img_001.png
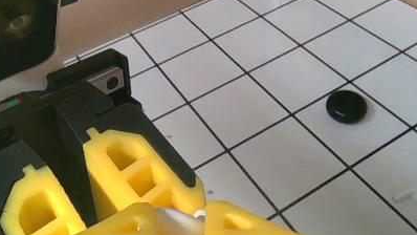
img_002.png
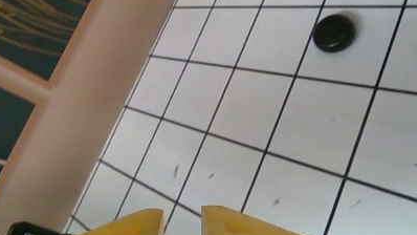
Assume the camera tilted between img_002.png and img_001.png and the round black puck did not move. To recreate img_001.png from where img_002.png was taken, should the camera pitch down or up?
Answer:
Up
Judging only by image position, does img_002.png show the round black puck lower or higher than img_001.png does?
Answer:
Higher
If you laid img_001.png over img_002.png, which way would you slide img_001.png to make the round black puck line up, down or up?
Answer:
Up
